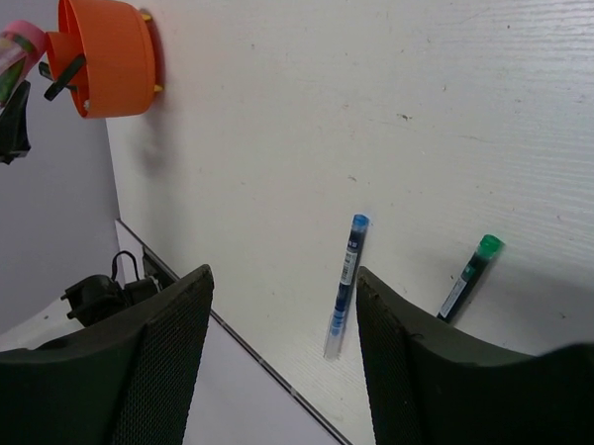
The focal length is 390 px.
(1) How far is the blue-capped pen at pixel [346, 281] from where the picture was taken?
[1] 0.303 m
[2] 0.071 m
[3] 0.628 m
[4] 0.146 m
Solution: [1]
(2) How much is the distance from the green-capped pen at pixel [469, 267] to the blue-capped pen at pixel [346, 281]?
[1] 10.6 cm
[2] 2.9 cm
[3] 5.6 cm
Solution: [1]
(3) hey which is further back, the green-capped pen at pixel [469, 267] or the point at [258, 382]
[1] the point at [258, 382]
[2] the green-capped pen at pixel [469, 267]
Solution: [1]
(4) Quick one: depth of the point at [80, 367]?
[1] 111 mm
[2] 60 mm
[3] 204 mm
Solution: [2]
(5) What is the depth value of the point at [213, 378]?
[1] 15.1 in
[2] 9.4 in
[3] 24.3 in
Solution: [3]
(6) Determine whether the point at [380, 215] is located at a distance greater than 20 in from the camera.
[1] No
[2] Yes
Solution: [1]
